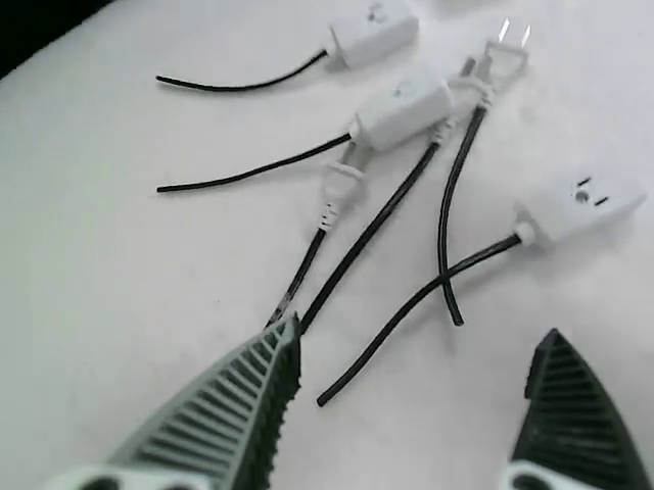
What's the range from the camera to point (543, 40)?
Its depth is about 23.4cm.
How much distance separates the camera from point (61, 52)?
About 30.2cm from the camera.
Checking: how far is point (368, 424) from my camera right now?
About 21.1cm.
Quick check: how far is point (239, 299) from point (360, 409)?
approx 8.0cm
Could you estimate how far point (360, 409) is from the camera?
Maybe 21.4cm.
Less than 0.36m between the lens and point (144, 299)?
Yes
